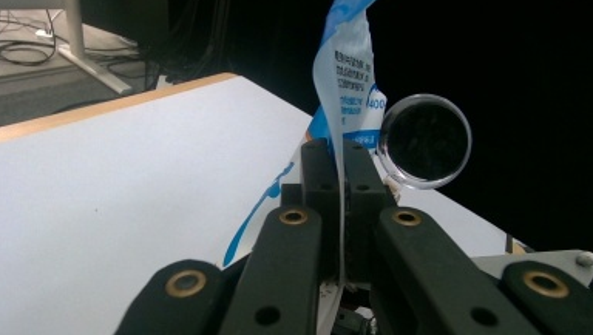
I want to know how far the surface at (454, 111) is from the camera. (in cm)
26.4 cm

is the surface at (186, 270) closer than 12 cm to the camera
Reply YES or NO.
YES

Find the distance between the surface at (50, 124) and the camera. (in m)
0.398 m

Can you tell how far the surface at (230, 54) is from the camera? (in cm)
155.9 cm

